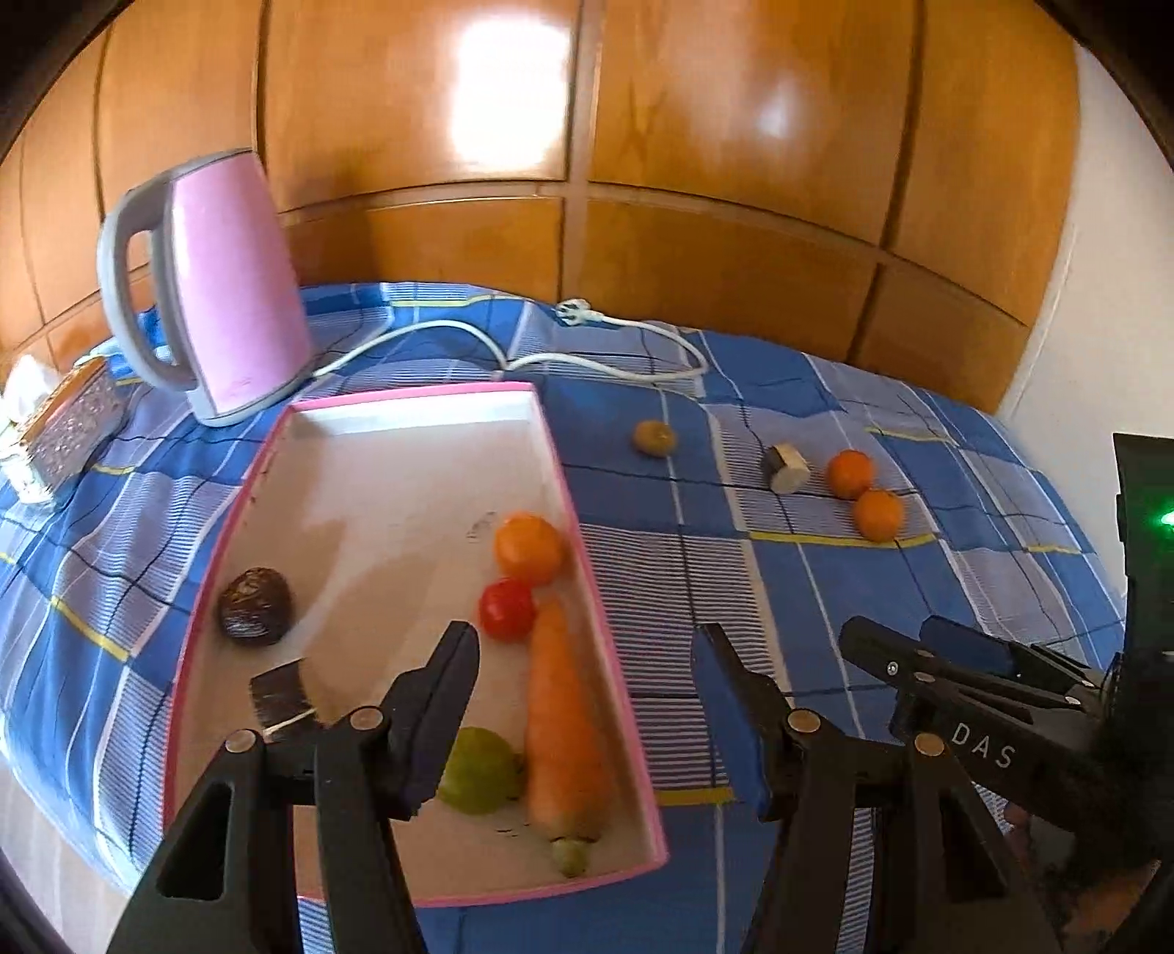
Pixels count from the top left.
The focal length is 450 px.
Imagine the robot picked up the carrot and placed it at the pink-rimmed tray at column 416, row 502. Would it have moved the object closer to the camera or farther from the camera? farther
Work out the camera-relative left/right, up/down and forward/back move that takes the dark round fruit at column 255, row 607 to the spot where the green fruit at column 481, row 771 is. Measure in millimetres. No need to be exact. right: 116 millimetres, down: 43 millimetres, back: 33 millimetres
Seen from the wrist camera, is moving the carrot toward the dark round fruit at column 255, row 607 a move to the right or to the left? left
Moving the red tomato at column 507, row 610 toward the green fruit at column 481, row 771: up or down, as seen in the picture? down
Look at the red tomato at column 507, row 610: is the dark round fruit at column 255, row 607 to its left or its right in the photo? left
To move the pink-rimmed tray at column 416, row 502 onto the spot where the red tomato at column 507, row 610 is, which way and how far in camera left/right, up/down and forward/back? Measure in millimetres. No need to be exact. right: 67 millimetres, down: 46 millimetres, back: 73 millimetres
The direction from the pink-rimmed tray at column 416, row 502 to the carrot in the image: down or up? down
